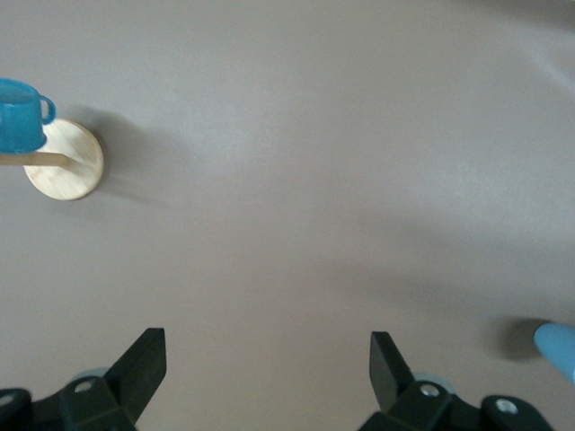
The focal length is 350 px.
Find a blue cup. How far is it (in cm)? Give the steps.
Position in the image: (22, 120)
Endpoints: (27, 84), (27, 152)
Size in the image = 152 - 84 = 68 px
Real size ≈ 8.4 cm
Distance = focal length · real size / size in the image = 350 · 8.4 / 68 = 43.2 cm
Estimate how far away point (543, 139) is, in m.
0.54
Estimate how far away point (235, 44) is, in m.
0.55
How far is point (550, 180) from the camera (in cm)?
55.2
